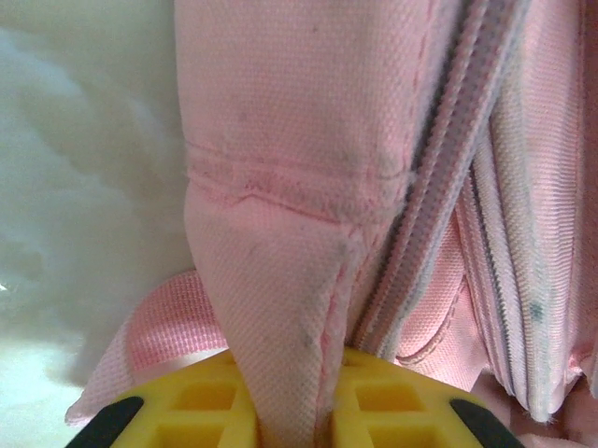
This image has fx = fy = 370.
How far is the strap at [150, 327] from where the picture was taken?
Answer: 90 mm
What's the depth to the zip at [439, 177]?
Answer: 75 mm
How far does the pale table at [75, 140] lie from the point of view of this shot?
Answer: 73 mm
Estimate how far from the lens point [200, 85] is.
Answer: 66 mm
